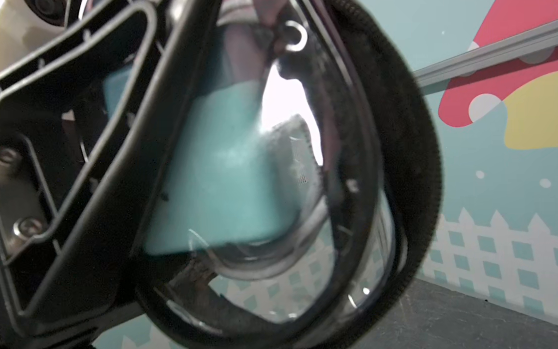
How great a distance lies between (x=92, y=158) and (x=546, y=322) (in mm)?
753

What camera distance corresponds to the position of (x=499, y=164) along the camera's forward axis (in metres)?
0.646

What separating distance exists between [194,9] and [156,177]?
0.034m

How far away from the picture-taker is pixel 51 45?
0.245 ft

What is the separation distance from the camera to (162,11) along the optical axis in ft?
0.213

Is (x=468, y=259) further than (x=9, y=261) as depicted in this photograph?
Yes

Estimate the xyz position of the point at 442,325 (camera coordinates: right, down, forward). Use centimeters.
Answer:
(29.5, 26.1, 66.3)

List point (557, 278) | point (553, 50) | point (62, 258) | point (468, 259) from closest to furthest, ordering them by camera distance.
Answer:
point (62, 258) < point (553, 50) < point (557, 278) < point (468, 259)

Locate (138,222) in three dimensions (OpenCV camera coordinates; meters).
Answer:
(-0.034, 0.011, 0.075)

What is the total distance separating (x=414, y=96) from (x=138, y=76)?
0.055 m

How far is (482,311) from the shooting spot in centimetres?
67.6

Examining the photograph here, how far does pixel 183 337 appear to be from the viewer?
0.249 feet

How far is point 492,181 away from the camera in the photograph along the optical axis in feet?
2.185

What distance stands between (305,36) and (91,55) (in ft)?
0.162

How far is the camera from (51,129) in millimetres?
86

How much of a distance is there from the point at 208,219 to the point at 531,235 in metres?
0.720

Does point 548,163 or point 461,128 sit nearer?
point 548,163

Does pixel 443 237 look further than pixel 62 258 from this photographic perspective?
Yes

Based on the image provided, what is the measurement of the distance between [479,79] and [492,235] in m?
0.274

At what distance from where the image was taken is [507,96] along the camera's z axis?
1.974 feet

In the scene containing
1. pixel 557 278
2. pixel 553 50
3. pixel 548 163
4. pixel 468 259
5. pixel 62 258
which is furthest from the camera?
pixel 468 259

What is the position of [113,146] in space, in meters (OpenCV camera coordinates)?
(-0.036, -0.006, 0.067)

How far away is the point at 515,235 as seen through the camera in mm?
661
